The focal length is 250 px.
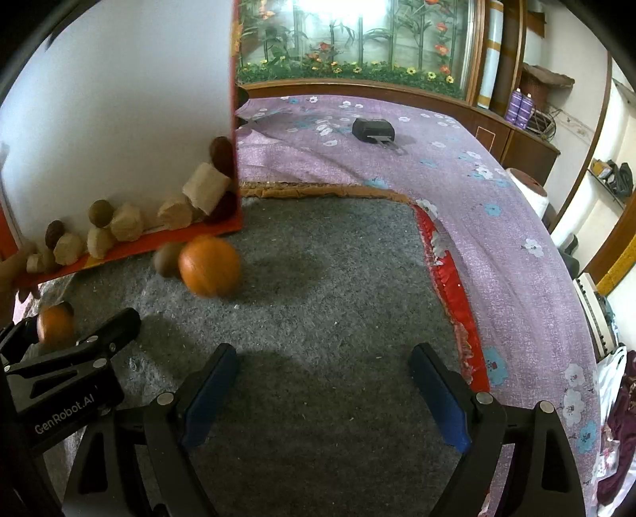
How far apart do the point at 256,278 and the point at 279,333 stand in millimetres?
39

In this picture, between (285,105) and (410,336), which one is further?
(285,105)

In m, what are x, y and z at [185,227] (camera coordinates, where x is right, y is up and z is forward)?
(-0.102, 0.042, 0.162)

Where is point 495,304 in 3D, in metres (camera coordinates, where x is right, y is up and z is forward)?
(0.114, -0.014, 0.131)

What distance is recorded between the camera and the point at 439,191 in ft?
0.698

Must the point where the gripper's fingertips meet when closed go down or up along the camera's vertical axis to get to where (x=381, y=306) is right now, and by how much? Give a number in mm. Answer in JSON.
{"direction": "up", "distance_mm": 24}

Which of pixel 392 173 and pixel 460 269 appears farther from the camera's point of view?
pixel 392 173

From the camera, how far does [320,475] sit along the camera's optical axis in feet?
0.268

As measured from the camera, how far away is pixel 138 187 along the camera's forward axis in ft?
0.420

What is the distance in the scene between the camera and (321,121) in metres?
0.341

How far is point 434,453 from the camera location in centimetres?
8.3

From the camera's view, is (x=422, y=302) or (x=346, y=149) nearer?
(x=422, y=302)

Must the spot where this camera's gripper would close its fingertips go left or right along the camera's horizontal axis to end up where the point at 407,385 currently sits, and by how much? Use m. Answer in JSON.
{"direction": "right", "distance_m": 0.040}

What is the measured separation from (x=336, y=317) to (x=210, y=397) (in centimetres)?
7.5

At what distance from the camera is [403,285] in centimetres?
13.9

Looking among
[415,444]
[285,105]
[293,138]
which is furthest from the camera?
[285,105]

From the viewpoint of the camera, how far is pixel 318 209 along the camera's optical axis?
0.179 m

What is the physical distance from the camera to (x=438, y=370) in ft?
0.280

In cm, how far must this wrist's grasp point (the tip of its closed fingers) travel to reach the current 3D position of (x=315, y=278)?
4.2

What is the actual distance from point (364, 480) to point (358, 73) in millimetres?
1369

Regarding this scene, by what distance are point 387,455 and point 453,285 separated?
105 mm

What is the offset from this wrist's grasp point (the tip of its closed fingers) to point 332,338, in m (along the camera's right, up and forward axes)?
(0.005, 0.009, -0.007)

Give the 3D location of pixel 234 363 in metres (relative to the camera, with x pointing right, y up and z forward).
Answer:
(-0.041, -0.038, 0.106)

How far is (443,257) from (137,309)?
209 millimetres

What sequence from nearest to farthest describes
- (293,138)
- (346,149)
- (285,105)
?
(346,149), (293,138), (285,105)

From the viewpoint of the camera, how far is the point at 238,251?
15.9 cm

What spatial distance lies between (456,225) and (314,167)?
0.463 ft
